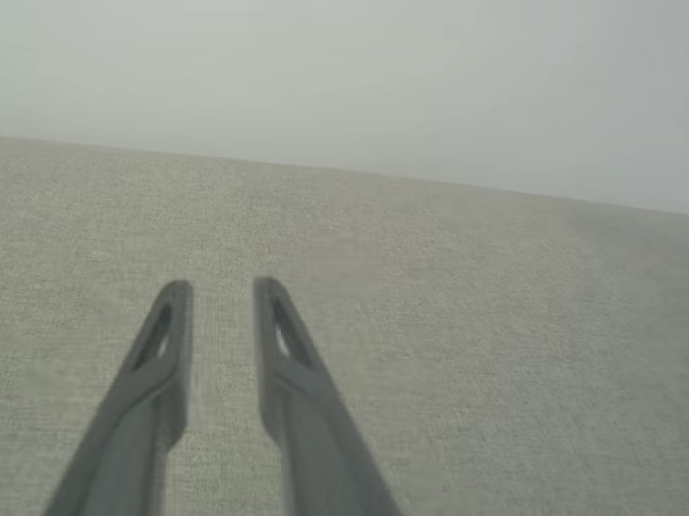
Q1. Report the depth value at point 356,123. Answer in a sentence.
A1. That's 25.6 in.

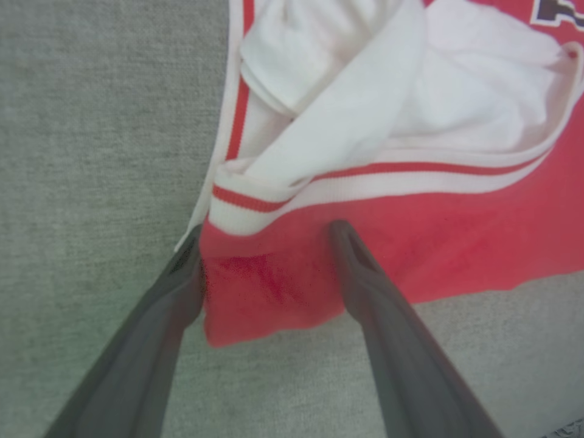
Q2. Report the depth value at point 496,56. Answer in a sentence.
A2. That's 4.5 in.

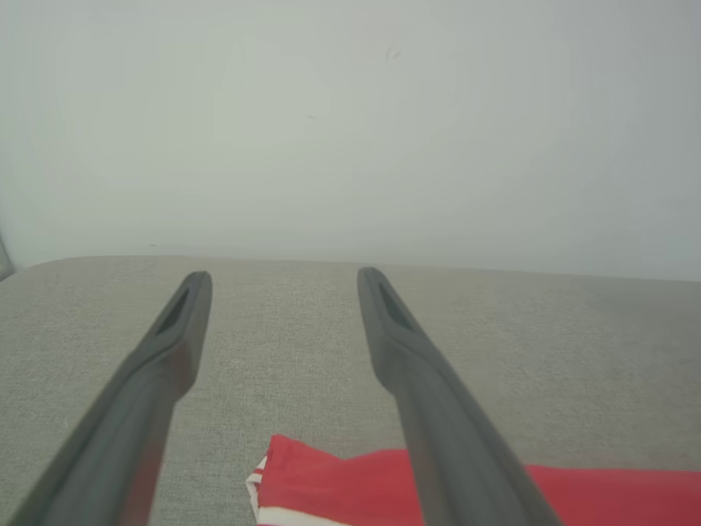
Q3. Report the depth value at point 520,157. Answer in a sentence.
A3. That's 24.6 in.

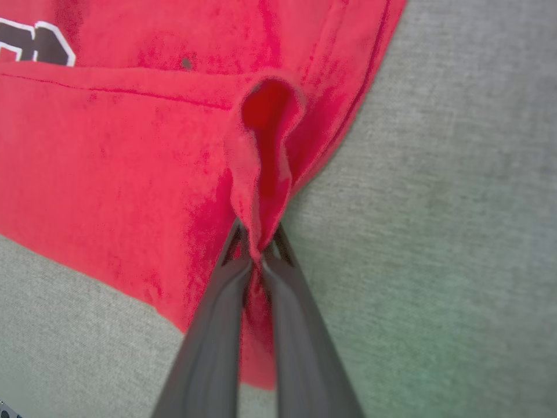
Q4. Report the depth value at point 498,67. Answer in a sentence.
A4. That's 3.5 in.

